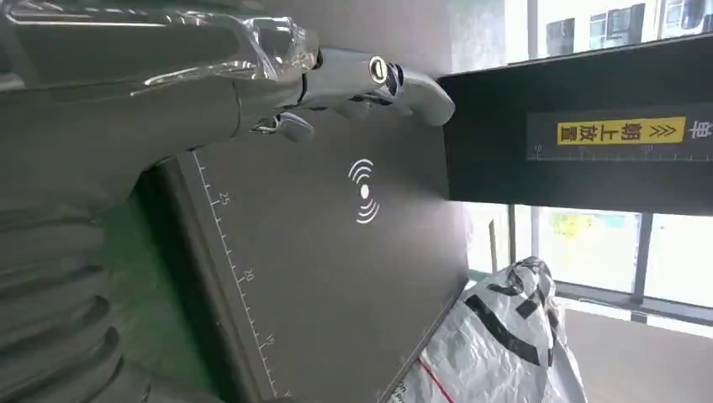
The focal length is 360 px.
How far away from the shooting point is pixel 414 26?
362 millimetres

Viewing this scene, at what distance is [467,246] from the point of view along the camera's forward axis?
1.642ft

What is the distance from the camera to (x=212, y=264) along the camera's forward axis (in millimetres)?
195
